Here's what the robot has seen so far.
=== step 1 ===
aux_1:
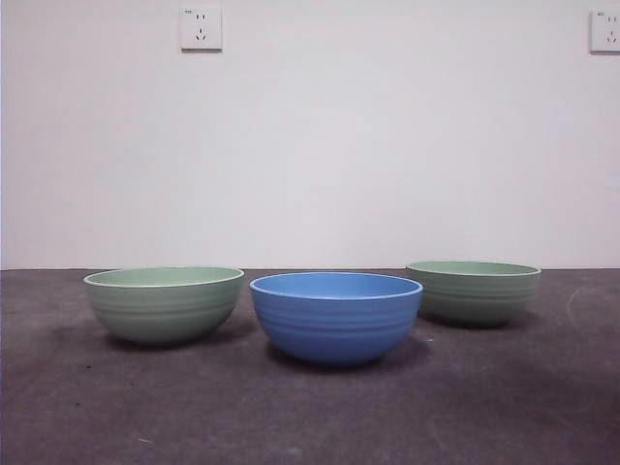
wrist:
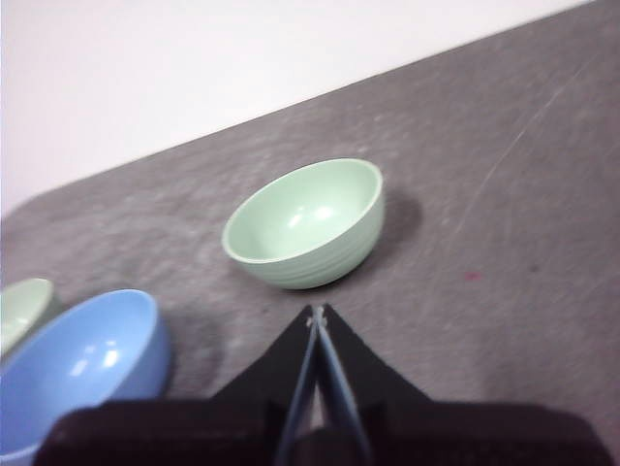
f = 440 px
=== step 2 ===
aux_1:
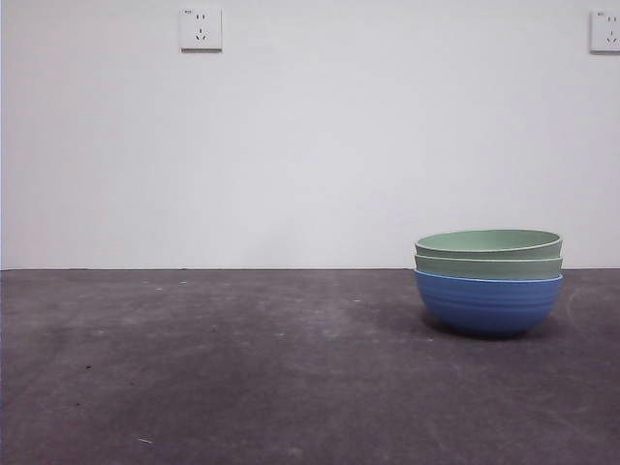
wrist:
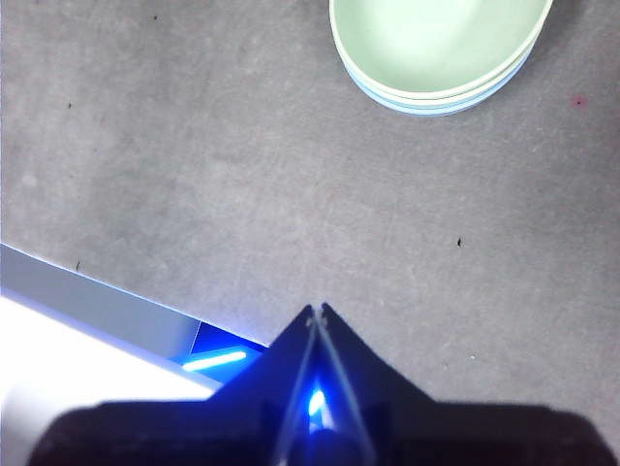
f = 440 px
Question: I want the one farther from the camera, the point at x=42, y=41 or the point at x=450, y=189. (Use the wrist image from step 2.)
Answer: The more distant is the point at x=42, y=41.

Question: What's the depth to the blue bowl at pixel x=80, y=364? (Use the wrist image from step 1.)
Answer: I'd say 14.1 inches.

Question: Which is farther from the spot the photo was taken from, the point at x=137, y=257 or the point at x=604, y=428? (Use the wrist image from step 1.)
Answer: My answer is the point at x=137, y=257.

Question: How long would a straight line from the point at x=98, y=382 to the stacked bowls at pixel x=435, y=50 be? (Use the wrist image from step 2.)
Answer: They're about 16.3 inches apart.

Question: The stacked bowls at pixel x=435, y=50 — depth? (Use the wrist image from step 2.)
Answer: 13.7 inches or so.

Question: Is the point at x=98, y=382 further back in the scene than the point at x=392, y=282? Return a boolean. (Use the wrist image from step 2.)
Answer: True

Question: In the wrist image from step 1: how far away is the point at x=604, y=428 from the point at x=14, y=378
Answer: Looks like 15.1 inches.

